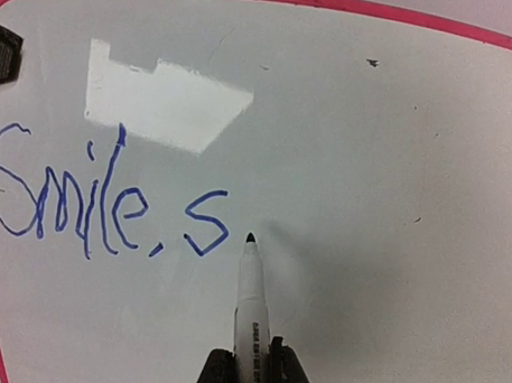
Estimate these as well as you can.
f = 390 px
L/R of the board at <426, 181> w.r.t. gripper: right
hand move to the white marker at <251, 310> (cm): 0.2 to the left / 0.4 up / 1.7 forward
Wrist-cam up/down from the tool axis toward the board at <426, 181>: up
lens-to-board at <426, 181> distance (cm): 15.0
